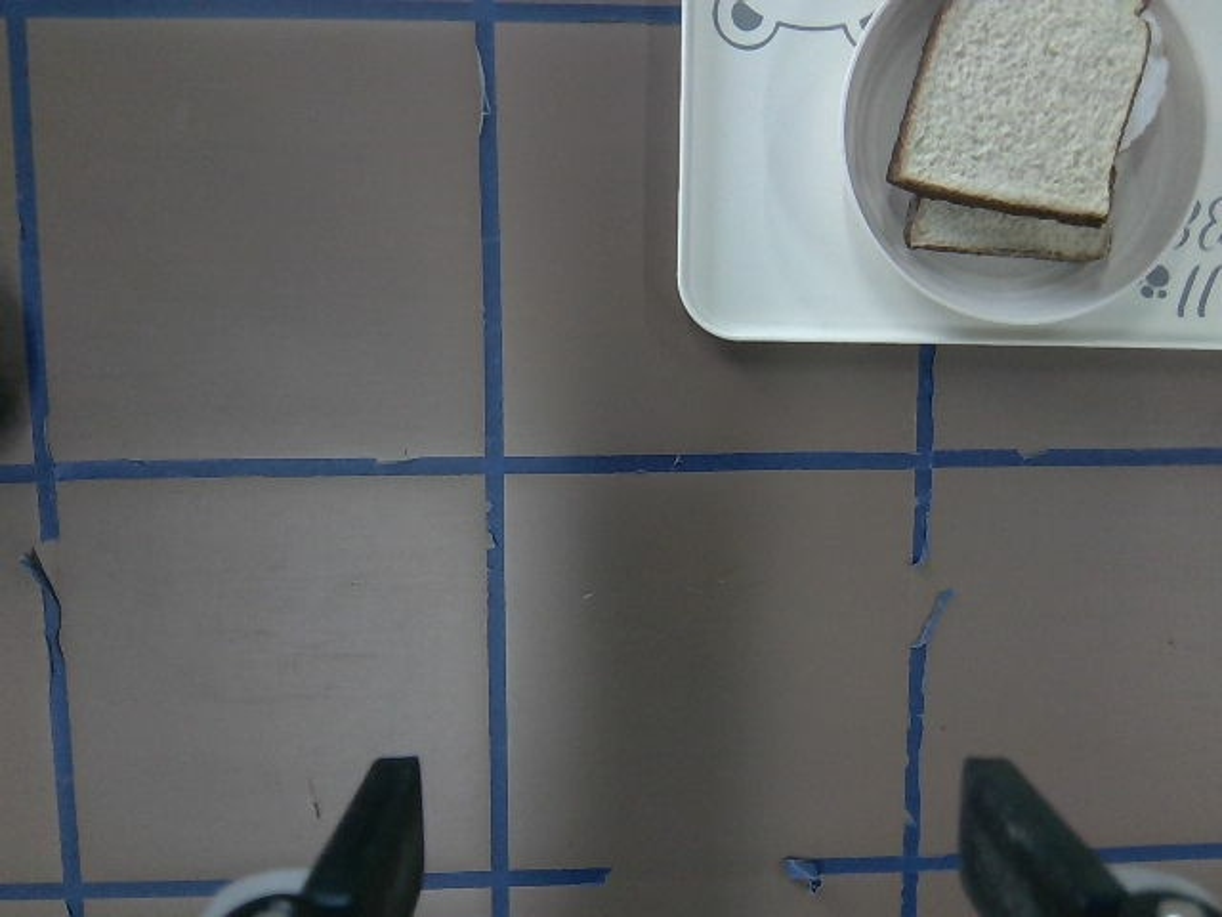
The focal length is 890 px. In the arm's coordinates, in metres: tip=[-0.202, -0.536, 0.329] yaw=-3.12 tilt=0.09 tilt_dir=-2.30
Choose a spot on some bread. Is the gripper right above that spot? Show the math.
Bread: at (1024, 86)
Going straight down, the gripper lands at: (607, 536)
Offset right in the image ≈ 0.212 m
Offset up in the image ≈ 0.227 m
Image right, in the arm's axes = (cos(yaw), sin(yaw)) = (cos(-3.12), sin(-3.12)) = (-1.000, -0.022)
Image up, in the arm's axes = (-sin(yaw), cos(yaw)) = (0.022, -1.000)
Move = offset right * image right + offset up * image up = 0.212 * (-1.000, -0.022) + 0.227 * (0.022, -1.000) = (-0.207, -0.232) m
New position = tip + move = (-0.202, -0.536) + (-0.207, -0.232) = (-0.409, -0.768) m
Distance to move = sqrt((-0.207)^2 + (-0.232)^2) = 0.311 m
Lined up (within 0.02 m)? 0.311 >= 0.02, so no
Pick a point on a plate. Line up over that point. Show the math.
Plate: at (1012, 291)
Going straight down, the gripper lands at: (607, 536)
Offset right in the image ≈ 0.227 m
Offset up in the image ≈ 0.131 m
Image right, in the arm's axes = (cos(yaw), sin(yaw)) = (cos(-3.12), sin(-3.12)) = (-1.000, -0.022)
Image up, in the arm's axes = (-sin(yaw), cos(yaw)) = (0.022, -1.000)
Move = offset right * image right + offset up * image up = 0.227 * (-1.000, -0.022) + 0.131 * (0.022, -1.000) = (-0.224, -0.136) m
New position = tip + move = (-0.202, -0.536) + (-0.224, -0.136) = (-0.426, -0.672) m
Distance to move = sqrt((-0.224)^2 + (-0.136)^2) = 0.262 m
Lined up before moving (within 0.02 m)? 0.262 >= 0.02, so no
